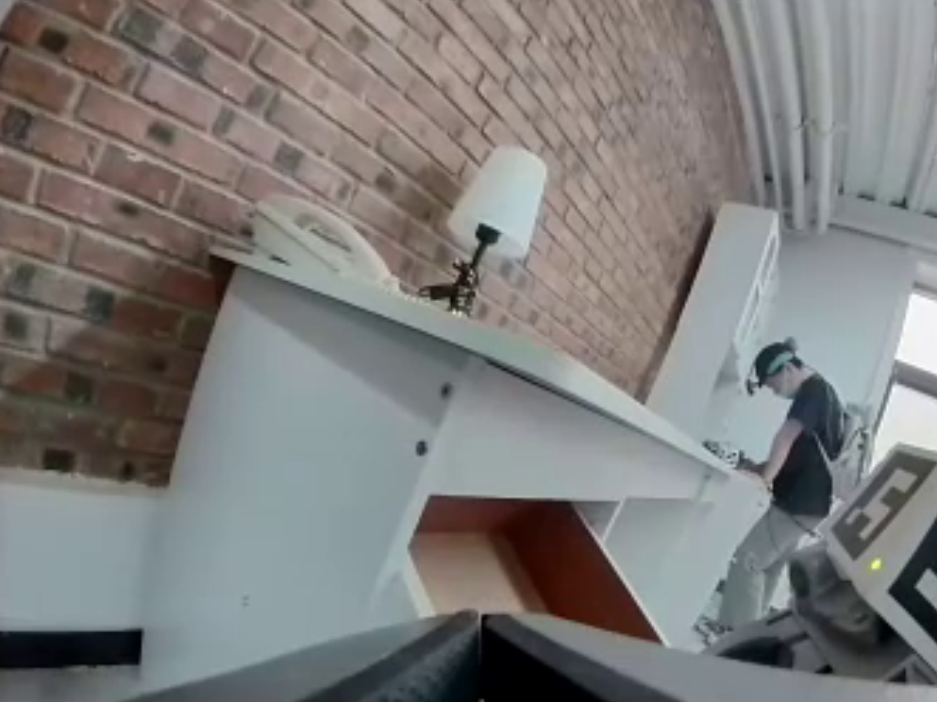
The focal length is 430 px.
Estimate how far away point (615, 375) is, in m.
1.626
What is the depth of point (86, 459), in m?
0.507
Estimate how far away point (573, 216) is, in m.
1.086
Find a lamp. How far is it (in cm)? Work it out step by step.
Location: (499, 213)
Endpoints: (453, 210), (526, 254)
Size in pixels = √((526 - 453)² + (254 - 210)²) = 85 px
Real size ≈ 15.0 cm
Depth = focal length · real size / size in pixels = 430 · 15.0 / 85 = 75.9 cm
